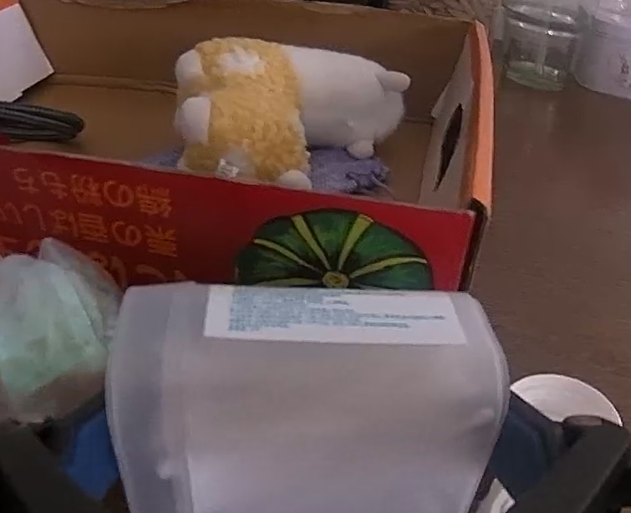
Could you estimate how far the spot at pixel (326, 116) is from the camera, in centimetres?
30.8 cm
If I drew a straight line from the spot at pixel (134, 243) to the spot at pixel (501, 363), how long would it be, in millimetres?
122 mm
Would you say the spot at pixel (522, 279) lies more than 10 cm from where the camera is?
Yep
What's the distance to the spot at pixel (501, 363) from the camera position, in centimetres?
12.0 cm
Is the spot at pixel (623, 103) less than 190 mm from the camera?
Nope
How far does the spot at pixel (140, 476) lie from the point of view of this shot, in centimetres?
10.8 cm
